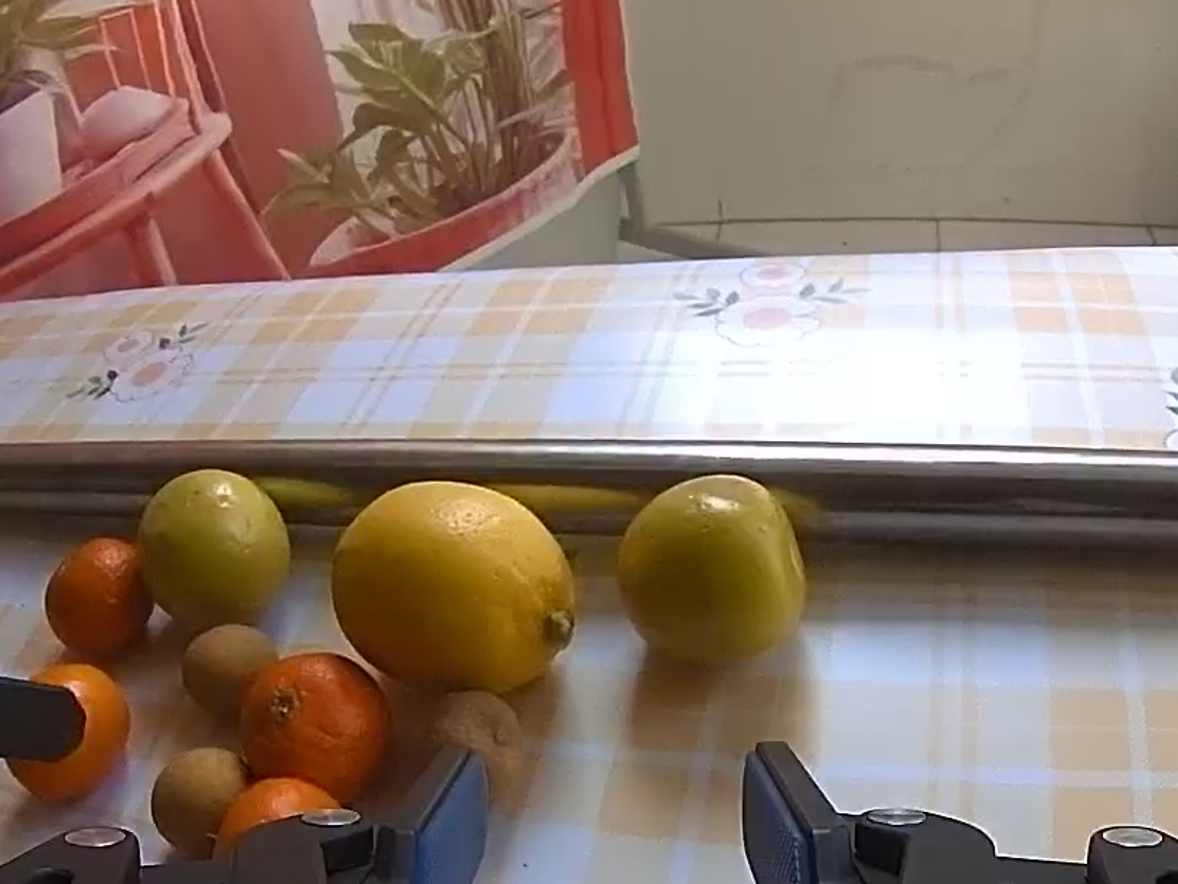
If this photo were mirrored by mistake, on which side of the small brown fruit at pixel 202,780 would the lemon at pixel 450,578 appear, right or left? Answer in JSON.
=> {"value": "left"}
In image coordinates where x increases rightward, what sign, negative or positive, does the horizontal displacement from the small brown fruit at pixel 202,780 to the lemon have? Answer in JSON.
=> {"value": "positive"}
